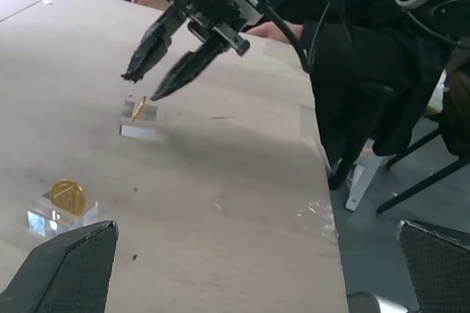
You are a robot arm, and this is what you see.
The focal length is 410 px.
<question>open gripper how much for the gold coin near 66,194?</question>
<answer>Best guess: 2.1 cm.</answer>
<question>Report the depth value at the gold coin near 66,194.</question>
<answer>23.7 cm or so.</answer>
